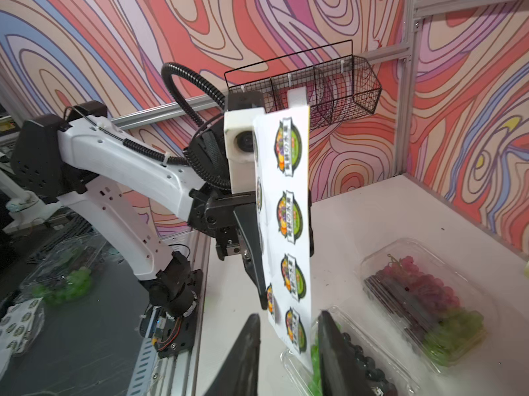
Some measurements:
1. Work out whether, in its camera frame, the gripper shifts up or down to point straight at the thin white sticker sheet located at (282, 128).
up
2. Tell me the along-axis distance from the gripper's tips to the thin white sticker sheet located at (282, 128). (Unit: centimeters)
2.7 cm
3. The thin white sticker sheet located at (282, 128) sideways from the fingers: how far, in centimeters?
0.4 cm to the left
